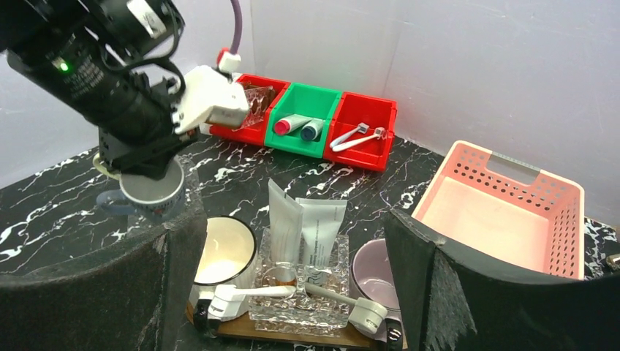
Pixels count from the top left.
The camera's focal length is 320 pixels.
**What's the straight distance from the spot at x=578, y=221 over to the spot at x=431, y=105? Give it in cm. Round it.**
33 centimetres

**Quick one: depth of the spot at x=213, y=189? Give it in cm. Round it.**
57 centimetres

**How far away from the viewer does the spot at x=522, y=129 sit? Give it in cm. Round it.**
59 centimetres

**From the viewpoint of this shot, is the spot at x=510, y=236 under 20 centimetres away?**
no

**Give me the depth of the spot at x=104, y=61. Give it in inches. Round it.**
10 inches

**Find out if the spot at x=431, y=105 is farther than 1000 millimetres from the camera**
no

